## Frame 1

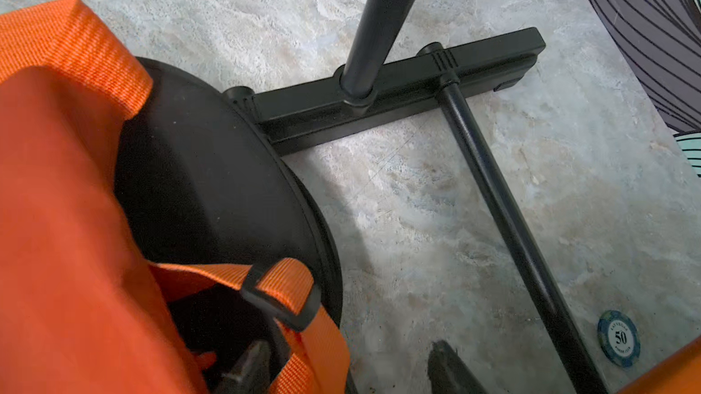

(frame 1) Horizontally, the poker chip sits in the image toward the right.
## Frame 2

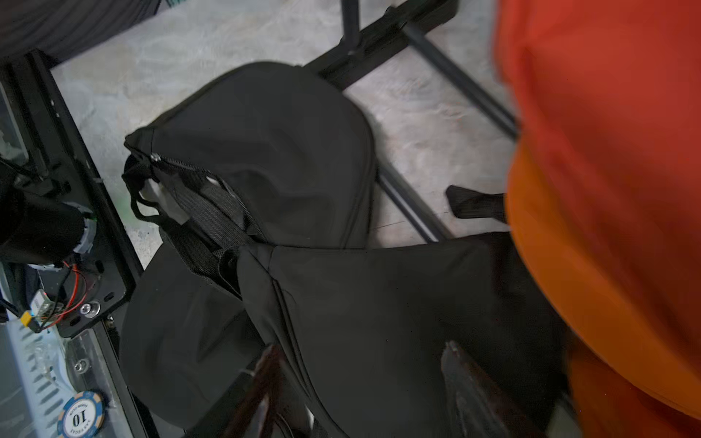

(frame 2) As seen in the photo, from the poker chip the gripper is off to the right.
